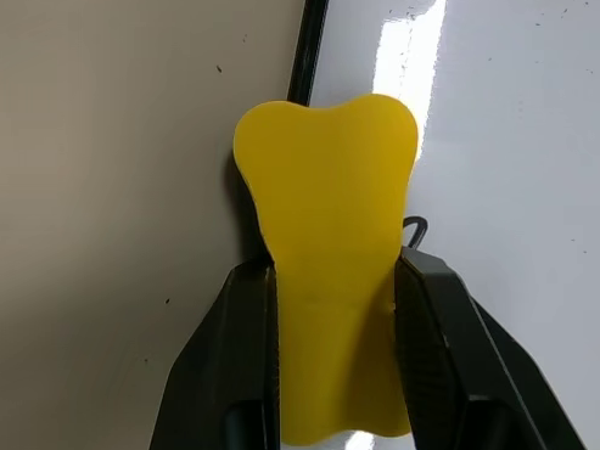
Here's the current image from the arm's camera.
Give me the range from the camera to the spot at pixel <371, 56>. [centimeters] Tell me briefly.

Depth: 10.8 cm.

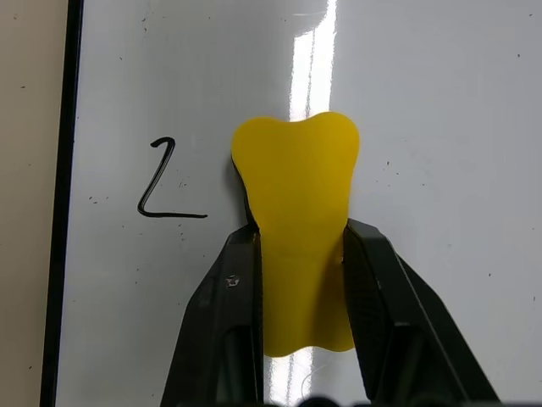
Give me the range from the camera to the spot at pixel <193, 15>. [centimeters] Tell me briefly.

Depth: 10.7 cm.

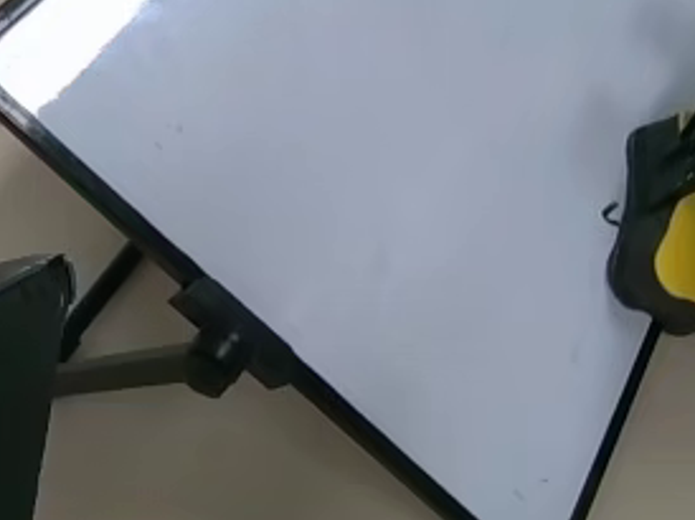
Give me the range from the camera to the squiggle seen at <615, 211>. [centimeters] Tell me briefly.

Depth: 30.6 cm.

